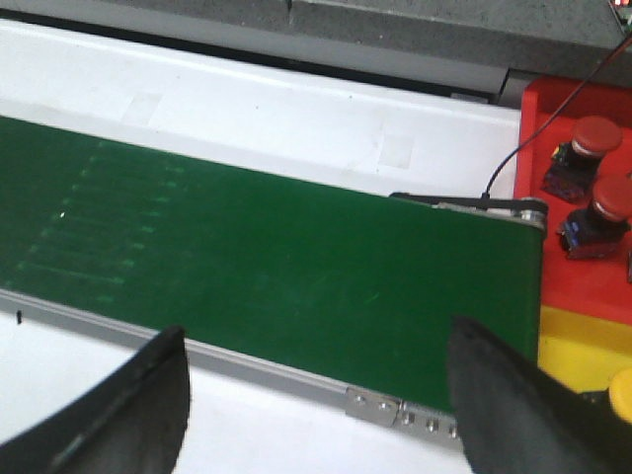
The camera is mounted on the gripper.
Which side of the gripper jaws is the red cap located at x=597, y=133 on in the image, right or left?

right

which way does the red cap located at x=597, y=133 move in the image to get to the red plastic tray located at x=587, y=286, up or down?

down

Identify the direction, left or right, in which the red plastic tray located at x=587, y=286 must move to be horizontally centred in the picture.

left

